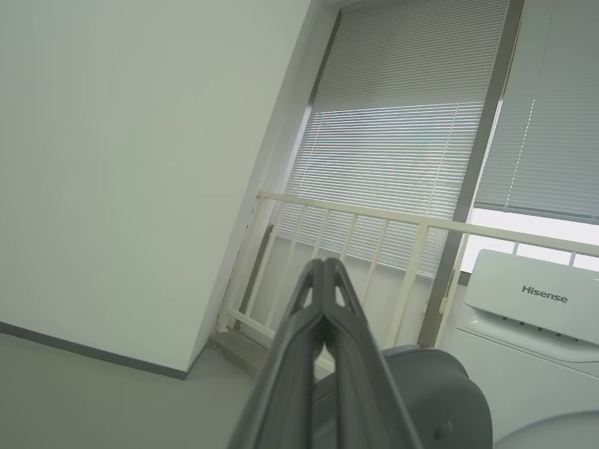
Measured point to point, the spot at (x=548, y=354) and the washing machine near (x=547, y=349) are 0.006 m apart.
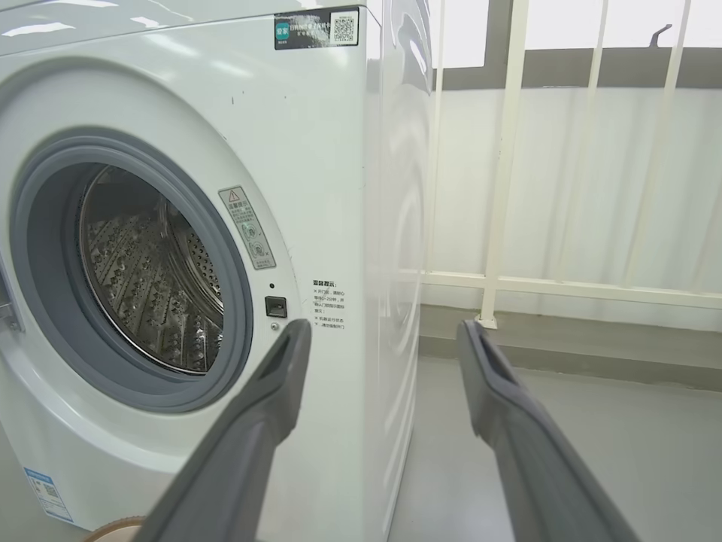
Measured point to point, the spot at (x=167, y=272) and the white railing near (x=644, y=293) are 1.277 m apart.
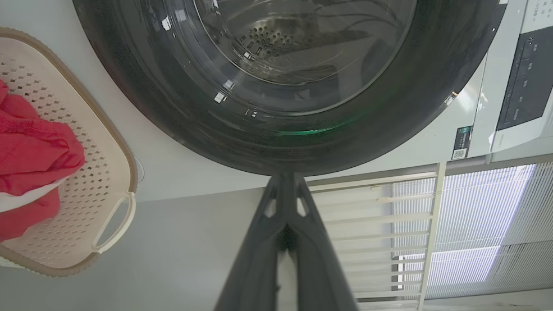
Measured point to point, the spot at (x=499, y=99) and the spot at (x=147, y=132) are 0.539 m apart.
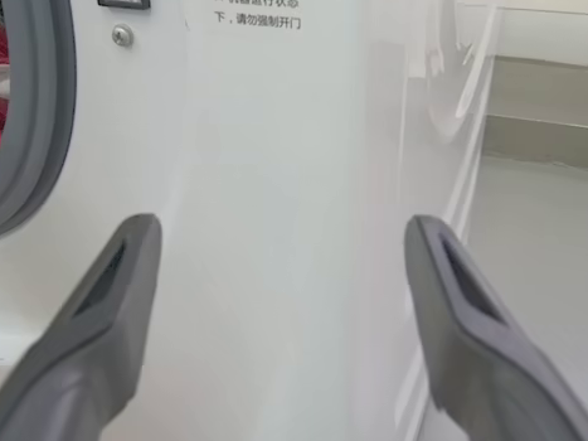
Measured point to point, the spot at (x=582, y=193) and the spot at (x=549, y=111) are 0.133 m apart.
